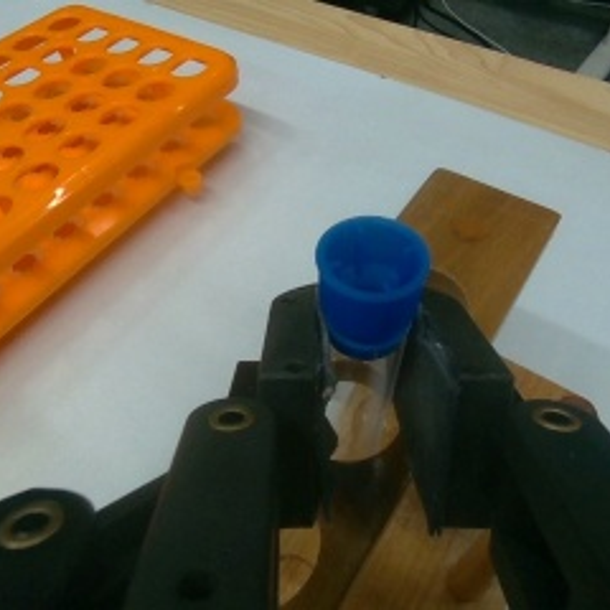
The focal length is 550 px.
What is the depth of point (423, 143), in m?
0.291
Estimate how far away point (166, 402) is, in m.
0.207
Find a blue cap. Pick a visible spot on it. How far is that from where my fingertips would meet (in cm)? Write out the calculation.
Where the fingertips would meet: at (350, 336), depth ≈ 11.2 cm
Blue cap: at (372, 257), depth ≈ 7.2 cm
Forward = object depth - fingertip depth = 7.2 - 11.2 = -4.0 cm
Right of the fingertips ≈ 0.0 cm
Down from the fingertips ≈ -1.3 cm
Straight-line distance = √(forward² + right² + down²) = √((-4.0)² + 0.0² + (-1.3)²) = 4.2 cm
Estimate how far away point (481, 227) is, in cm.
13.6
